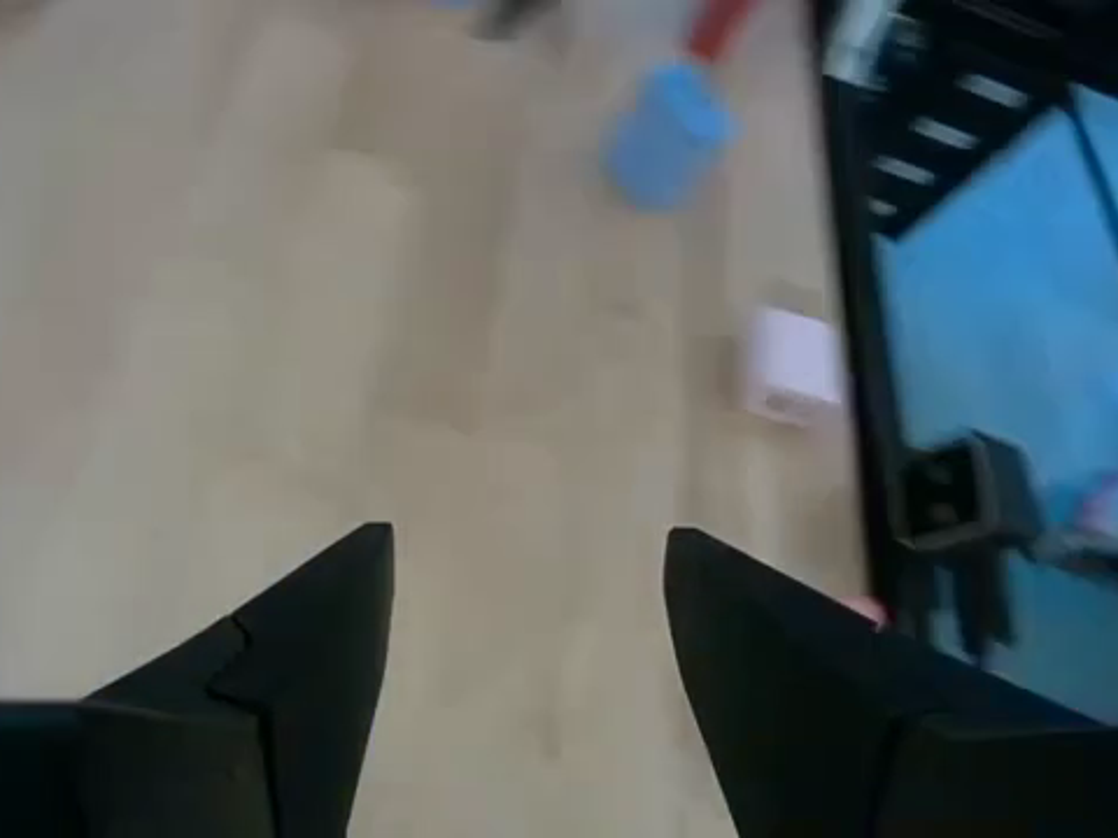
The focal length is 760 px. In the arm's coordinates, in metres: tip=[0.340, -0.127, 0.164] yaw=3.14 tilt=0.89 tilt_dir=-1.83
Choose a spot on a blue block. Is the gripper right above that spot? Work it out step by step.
Blue block: at (669, 138)
Where the gripper would land: (341, 716)
Offset right in the picture: about 0.128 m
Offset up in the picture: about 0.252 m
Picture right, in the arm's axes = (cos(yaw), sin(yaw)) = (cos(3.14), sin(3.14)) = (-1.000, 0.002)
Picture up, in the arm's axes = (-sin(yaw), cos(yaw)) = (-0.002, -1.000)
Move = offset right * picture right + offset up * picture up = 0.128 * (-1.000, 0.002) + 0.252 * (-0.002, -1.000) = (-0.129, -0.252) m
Target = tip + move = (0.340, -0.127) + (-0.129, -0.252) = (0.211, -0.379) m
Length of the move = sqrt((-0.129)^2 + (-0.252)^2) = 0.283 m
Lined up (within 0.02 m)? 0.283 >= 0.02, so no
